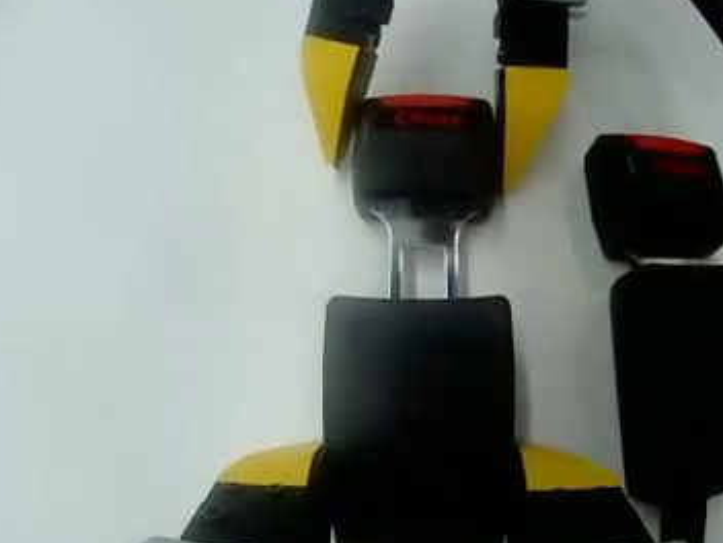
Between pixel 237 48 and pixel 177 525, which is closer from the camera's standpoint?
pixel 177 525

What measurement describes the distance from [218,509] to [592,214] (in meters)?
0.152

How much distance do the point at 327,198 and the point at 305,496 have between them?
121mm

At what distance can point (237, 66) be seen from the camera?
0.214m

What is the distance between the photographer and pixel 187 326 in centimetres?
16.5

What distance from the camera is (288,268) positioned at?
0.551 ft

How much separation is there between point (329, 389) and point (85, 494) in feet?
0.450

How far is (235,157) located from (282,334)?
0.087 meters

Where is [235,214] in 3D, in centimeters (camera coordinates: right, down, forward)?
(-5.4, -2.3, 18.0)

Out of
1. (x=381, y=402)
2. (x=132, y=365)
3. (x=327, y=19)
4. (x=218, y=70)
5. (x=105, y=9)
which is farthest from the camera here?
(x=105, y=9)

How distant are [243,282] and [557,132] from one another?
5.97 inches

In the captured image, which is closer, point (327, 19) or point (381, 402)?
point (381, 402)

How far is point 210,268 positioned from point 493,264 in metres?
0.113

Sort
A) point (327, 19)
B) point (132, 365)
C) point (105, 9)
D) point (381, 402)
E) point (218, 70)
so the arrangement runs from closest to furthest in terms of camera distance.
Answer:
point (381, 402) < point (327, 19) < point (132, 365) < point (218, 70) < point (105, 9)

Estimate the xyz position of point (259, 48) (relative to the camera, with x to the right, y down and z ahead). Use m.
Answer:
(-0.060, -0.124, 0.218)

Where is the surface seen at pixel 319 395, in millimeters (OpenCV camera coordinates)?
(-15, 44, 150)

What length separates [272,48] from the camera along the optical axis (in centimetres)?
21.7

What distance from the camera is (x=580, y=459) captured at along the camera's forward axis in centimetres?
8.8

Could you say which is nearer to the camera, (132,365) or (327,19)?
(327,19)

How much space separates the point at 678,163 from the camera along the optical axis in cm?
12.1

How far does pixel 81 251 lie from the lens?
185mm

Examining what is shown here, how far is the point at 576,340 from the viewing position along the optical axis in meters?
0.144

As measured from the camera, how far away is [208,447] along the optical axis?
0.148 metres
